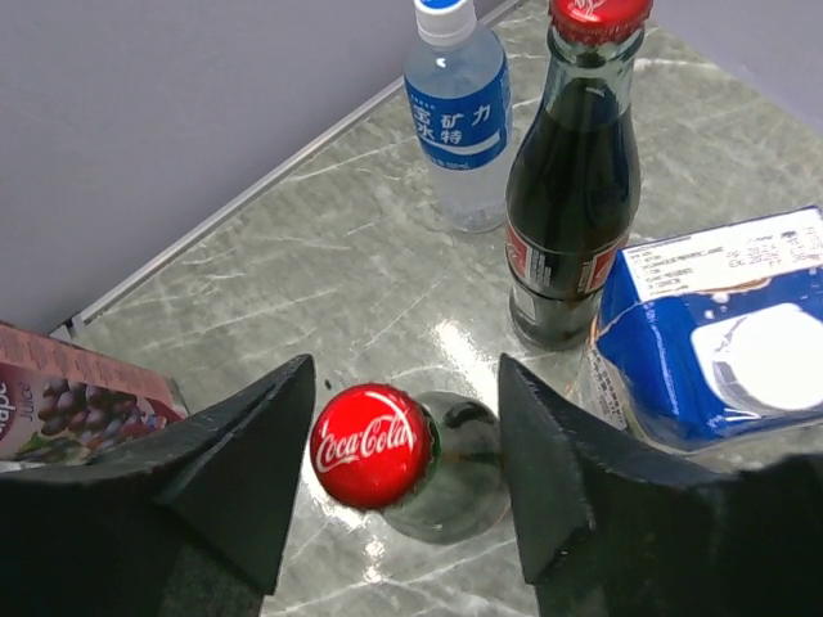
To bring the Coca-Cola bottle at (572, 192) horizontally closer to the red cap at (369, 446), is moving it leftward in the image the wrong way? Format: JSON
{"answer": "no"}
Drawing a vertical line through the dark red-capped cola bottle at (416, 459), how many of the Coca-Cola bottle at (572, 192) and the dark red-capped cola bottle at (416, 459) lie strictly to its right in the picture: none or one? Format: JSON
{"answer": "one"}
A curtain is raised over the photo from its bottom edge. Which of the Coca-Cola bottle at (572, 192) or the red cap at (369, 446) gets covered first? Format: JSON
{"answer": "the red cap"}
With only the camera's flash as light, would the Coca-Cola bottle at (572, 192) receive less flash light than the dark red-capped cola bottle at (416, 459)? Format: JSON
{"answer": "yes"}
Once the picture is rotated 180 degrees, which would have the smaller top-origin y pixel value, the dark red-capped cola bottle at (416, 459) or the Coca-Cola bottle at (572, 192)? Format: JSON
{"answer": "the dark red-capped cola bottle"}
